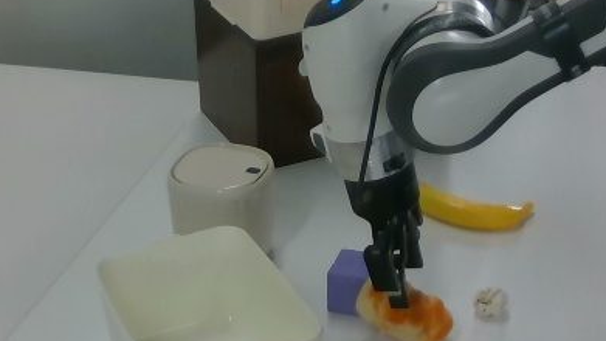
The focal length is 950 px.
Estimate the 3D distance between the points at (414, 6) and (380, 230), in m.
0.24
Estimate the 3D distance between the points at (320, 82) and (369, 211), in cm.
15.8
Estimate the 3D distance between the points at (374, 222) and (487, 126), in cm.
20.6
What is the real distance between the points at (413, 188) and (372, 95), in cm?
13.0
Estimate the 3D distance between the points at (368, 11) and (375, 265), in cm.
26.9
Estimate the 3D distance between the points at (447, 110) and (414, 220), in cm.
26.8
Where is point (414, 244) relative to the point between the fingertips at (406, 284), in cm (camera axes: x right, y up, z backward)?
0.9, 4.7, 0.0
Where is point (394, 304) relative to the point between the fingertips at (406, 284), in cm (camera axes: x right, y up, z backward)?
-2.2, -2.3, 3.6
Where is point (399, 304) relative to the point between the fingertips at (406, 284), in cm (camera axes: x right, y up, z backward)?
-1.7, -2.3, 3.9
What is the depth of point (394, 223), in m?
1.02
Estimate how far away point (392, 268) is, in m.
1.01
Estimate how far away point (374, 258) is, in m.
1.00
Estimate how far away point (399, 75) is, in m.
0.84
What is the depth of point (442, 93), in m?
0.80
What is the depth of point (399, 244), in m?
1.03
